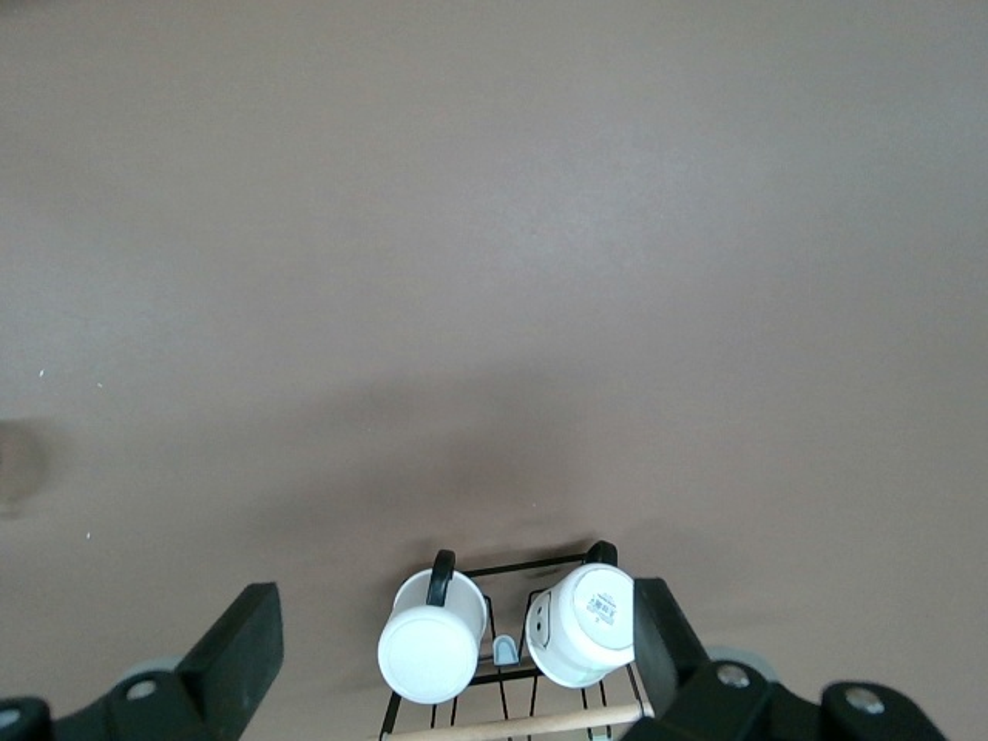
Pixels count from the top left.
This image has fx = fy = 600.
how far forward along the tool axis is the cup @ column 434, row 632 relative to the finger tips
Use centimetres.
32.6 cm
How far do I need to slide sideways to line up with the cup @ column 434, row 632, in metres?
left by 0.040 m
